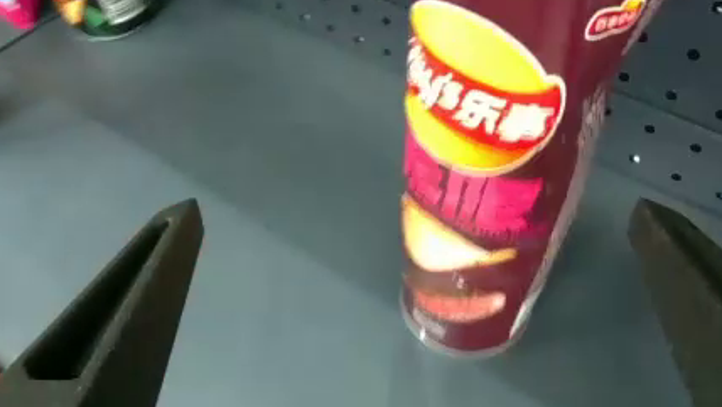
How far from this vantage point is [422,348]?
27.1 centimetres

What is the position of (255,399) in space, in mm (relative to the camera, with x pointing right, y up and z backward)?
(-49, -93, -258)

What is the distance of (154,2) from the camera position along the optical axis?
17.51 inches

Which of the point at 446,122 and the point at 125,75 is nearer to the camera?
the point at 446,122

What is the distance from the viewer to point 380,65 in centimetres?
40.5

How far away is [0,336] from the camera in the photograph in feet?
0.929

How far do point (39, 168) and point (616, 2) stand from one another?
1.158 feet

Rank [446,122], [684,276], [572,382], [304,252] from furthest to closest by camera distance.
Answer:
[304,252], [572,382], [446,122], [684,276]

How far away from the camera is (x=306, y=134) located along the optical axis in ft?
1.203

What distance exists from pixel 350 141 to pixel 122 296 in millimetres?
274

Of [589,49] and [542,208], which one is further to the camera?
[542,208]

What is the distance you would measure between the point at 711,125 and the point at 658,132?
0.025 m

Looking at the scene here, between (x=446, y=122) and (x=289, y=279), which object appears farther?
(x=289, y=279)

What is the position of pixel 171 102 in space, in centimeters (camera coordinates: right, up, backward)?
(-13.0, 6.9, -39.0)

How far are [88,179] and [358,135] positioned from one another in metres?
0.171

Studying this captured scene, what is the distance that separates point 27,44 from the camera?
43.2 centimetres

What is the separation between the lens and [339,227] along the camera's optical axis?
1.048ft

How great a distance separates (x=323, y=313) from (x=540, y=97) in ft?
0.607

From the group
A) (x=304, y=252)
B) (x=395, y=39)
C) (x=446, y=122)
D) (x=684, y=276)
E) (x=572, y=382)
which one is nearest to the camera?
(x=684, y=276)

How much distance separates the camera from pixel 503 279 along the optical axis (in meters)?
0.201

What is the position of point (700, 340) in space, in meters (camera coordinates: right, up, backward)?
(0.060, -0.024, -0.095)

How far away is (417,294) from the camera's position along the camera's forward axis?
239 millimetres

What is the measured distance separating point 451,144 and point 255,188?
206 mm
